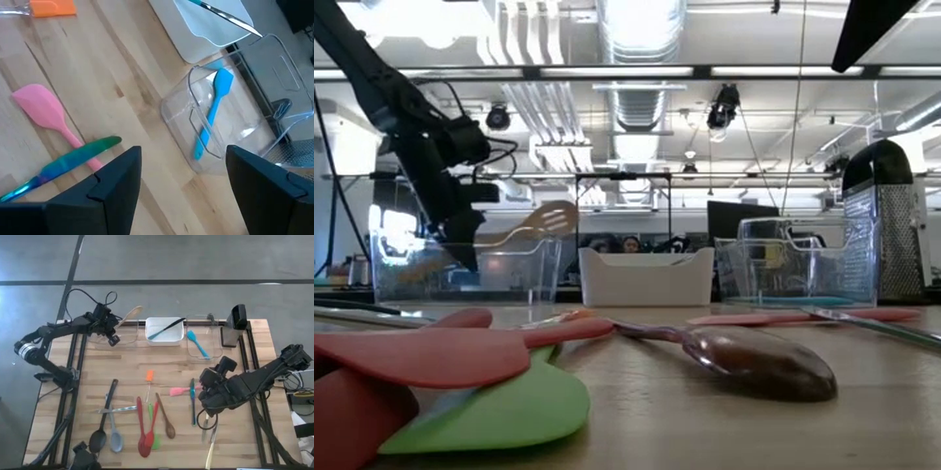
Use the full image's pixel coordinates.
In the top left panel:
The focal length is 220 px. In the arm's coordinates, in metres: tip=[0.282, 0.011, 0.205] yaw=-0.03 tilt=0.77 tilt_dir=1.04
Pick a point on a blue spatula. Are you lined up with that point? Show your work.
Blue spatula: at (213, 110)
Going straight down, the gripper lands at: (108, 175)
Error right in the image ≈ 0.184 m
Error up in the image ≈ 0.122 m
Image right, in the arm's axes = (cos(yaw), sin(yaw)) = (cos(-0.03), sin(-0.03)) = (1.000, -0.030)
Image up, in the arm's axes = (-sin(yaw), cos(yaw)) = (0.030, 1.000)
Move = error right * image right + error up * image up = 0.184 * (1.000, -0.030) + 0.122 * (0.030, 1.000) = (0.188, 0.116) m
Target = tip + move = (0.282, 0.011) + (0.188, 0.116) = (0.470, 0.127) m
Distance to move = sqrt(0.188^2 + 0.116^2) = 0.221 m
Lined up (within 0.02 m)? 0.221 >= 0.02, so no
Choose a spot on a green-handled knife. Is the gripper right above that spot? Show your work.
Green-handled knife: at (63, 164)
Going straight down, the gripper lands at: (108, 175)
Error right in the image ≈ -0.058 m
Error up in the image ≈ 0.011 m
Image right, in the arm's axes = (cos(yaw), sin(yaw)) = (cos(-0.03), sin(-0.03)) = (1.000, -0.030)
Image up, in the arm's axes = (-sin(yaw), cos(yaw)) = (0.030, 1.000)
Move = error right * image right + error up * image up = -0.058 * (1.000, -0.030) + 0.011 * (0.030, 1.000) = (-0.058, 0.013) m
Target = tip + move = (0.282, 0.011) + (-0.058, 0.013) = (0.224, 0.024) m
Distance to move = sqrt((-0.058)^2 + 0.013^2) = 0.059 m
Lined up (within 0.02 m)? 0.059 >= 0.02, so no
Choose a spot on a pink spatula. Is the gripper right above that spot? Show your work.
Pink spatula: at (42, 110)
Going straight down, the gripper lands at: (108, 175)
Error right in the image ≈ -0.091 m
Error up in the image ≈ 0.077 m
Image right, in the arm's axes = (cos(yaw), sin(yaw)) = (cos(-0.03), sin(-0.03)) = (1.000, -0.030)
Image up, in the arm's axes = (-sin(yaw), cos(yaw)) = (0.030, 1.000)
Move = error right * image right + error up * image up = -0.091 * (1.000, -0.030) + 0.077 * (0.030, 1.000) = (-0.089, 0.080) m
Target = tip + move = (0.282, 0.011) + (-0.089, 0.080) = (0.193, 0.091) m
Distance to move = sqrt((-0.089)^2 + 0.080^2) = 0.120 m
Lined up (within 0.02 m)? 0.120 >= 0.02, so no
